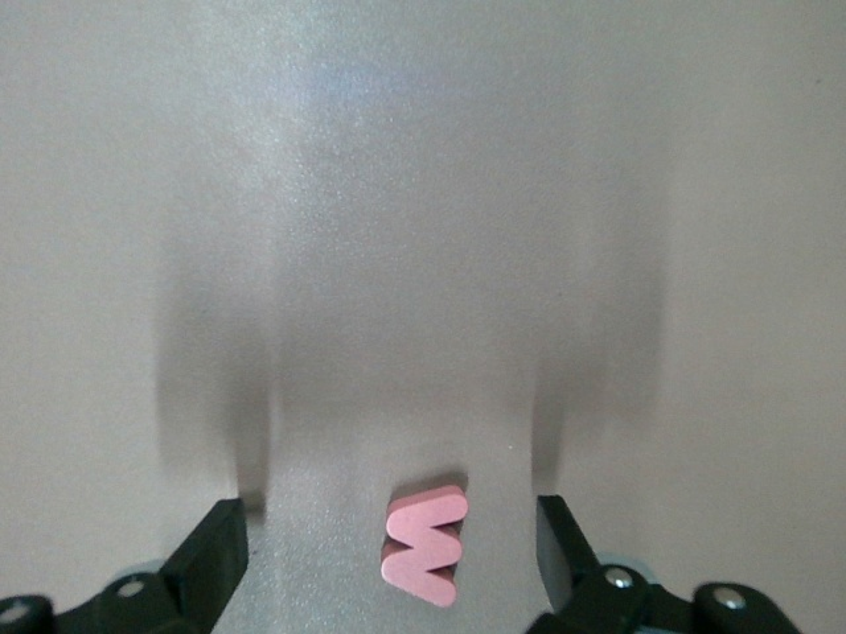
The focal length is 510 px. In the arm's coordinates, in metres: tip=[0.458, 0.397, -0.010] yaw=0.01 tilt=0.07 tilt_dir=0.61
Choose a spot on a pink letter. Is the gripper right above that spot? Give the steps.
Pink letter: at (426, 543)
Going straight down, the gripper lands at: (392, 505)
Error right in the image: about 0.010 m
Error up in the image: about -0.006 m
Image right, in the arm's axes = (cos(yaw), sin(yaw)) = (cos(0.01), sin(0.01)) = (1.000, 0.010)
Image up, in the arm's axes = (-sin(yaw), cos(yaw)) = (-0.010, 1.000)
Move = error right * image right + error up * image up = 0.010 * (1.000, 0.010) + (-0.006) * (-0.010, 1.000) = (0.010, -0.006) m
Target = tip + move = (0.458, 0.397) + (0.010, -0.006) = (0.468, 0.391) m
Length of the move = sqrt(0.010^2 + (-0.006)^2) = 0.012 m
Lined up (within 0.02 m)? 0.012 < 0.02, so yes
